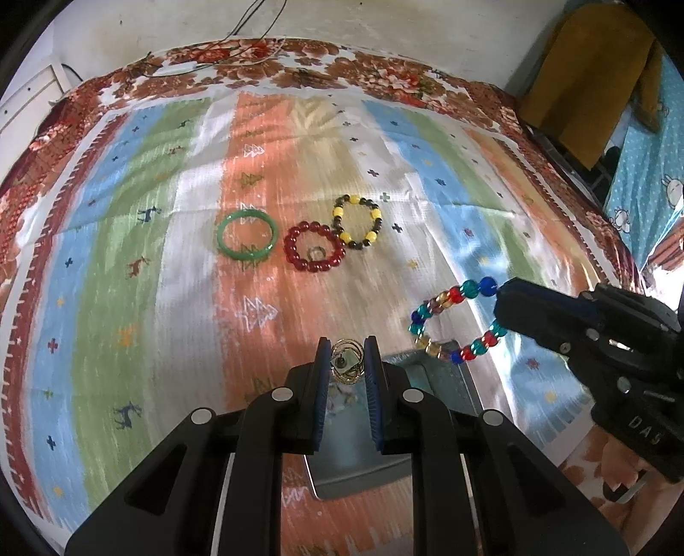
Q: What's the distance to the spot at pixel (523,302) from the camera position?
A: Approximately 9.5 centimeters
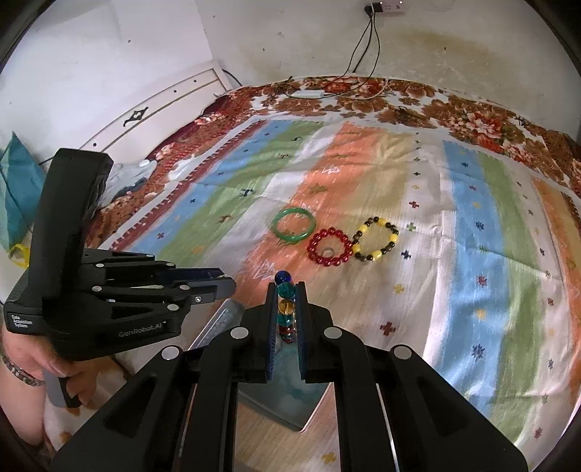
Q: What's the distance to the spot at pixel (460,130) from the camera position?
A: Approximately 51.1 centimeters
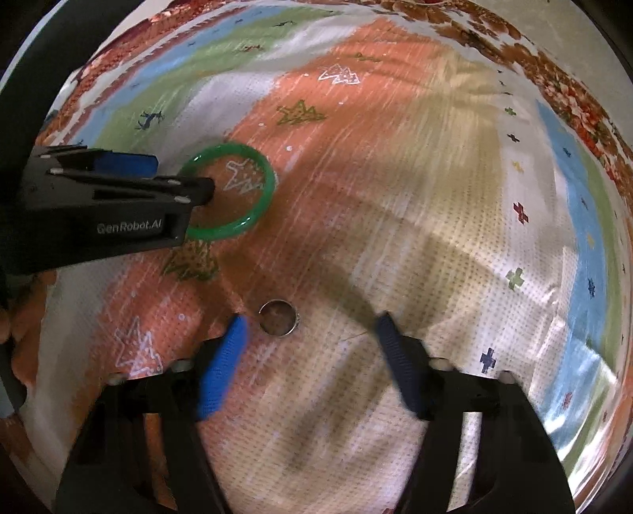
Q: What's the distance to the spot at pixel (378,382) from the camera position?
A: Approximately 10.9 centimeters
